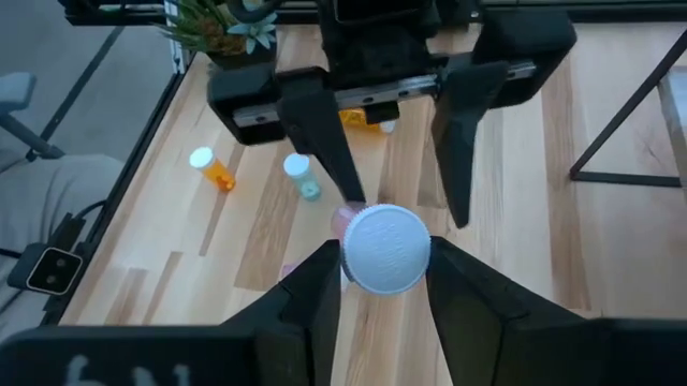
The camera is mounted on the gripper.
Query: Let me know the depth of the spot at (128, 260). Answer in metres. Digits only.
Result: 0.396
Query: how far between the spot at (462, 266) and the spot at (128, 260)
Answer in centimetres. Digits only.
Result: 42.4
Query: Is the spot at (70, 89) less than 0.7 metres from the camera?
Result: no
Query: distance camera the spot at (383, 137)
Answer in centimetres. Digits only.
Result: 41.9
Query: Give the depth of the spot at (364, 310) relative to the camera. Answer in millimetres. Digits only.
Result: 333
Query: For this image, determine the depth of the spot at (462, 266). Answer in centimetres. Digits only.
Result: 8.2
